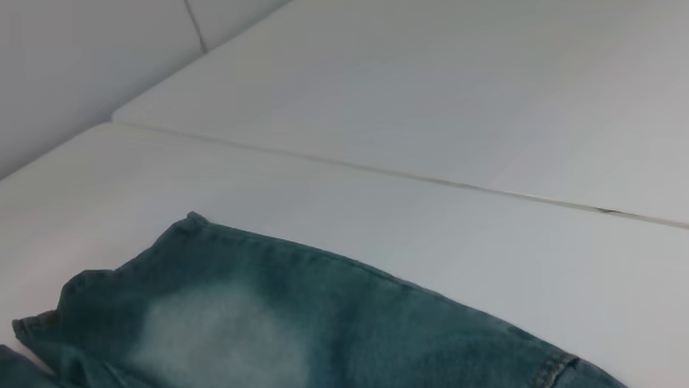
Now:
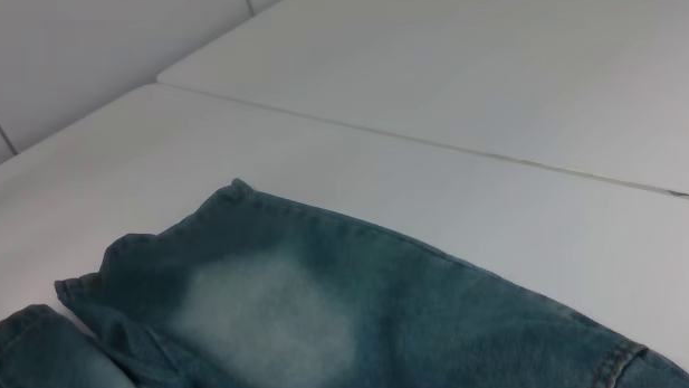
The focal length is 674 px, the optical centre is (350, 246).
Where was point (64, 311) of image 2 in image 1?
[22, 349]
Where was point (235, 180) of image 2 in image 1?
[190, 213]
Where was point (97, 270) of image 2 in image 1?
[55, 307]
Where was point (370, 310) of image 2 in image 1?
[322, 334]
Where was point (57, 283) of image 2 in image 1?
[15, 322]
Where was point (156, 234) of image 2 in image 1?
[113, 269]
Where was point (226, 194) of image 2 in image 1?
[181, 227]
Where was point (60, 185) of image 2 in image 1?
[17, 224]
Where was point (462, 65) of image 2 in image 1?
[408, 95]
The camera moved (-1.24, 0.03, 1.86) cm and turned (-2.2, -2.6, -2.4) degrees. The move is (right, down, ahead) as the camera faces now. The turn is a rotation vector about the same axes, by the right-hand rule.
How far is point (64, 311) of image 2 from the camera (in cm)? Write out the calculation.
Same point in image 1: (22, 349)
Lens distortion: small
Without the rotation = (22, 349) rotated by (2.2, 2.6, 2.4) degrees = (57, 308)
Shift in x = 57 − 64 = -7 px, too small to triangulate
Depth ≈ 52.8 cm
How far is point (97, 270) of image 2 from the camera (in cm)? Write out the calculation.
Same point in image 1: (55, 307)
Lens distortion: small
Without the rotation = (55, 307) rotated by (2.2, 2.6, 2.4) degrees = (90, 269)
Shift in x = 90 − 97 = -7 px, too small to triangulate
Depth ≈ 56.5 cm
